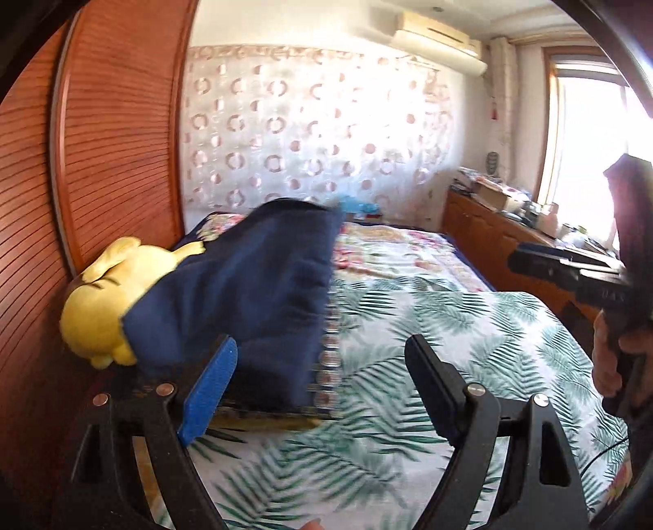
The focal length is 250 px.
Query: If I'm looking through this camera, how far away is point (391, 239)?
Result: 1336 millimeters
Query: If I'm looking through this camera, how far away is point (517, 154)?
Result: 1476 millimeters
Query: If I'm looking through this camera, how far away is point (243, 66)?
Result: 1392 millimeters
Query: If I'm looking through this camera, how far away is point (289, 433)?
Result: 189 millimeters
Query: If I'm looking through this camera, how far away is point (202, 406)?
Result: 74 millimeters
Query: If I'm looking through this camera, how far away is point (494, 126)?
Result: 1615 millimeters
